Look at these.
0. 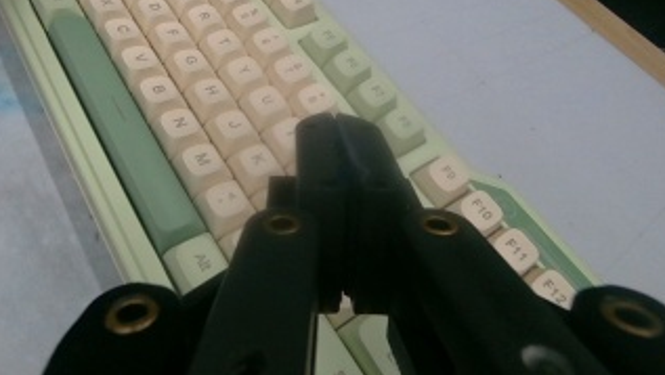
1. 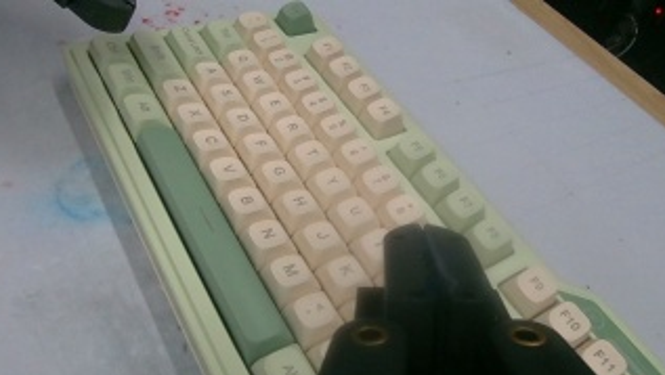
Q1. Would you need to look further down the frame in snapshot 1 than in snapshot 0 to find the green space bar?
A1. yes

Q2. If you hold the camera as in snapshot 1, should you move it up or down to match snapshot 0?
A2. down

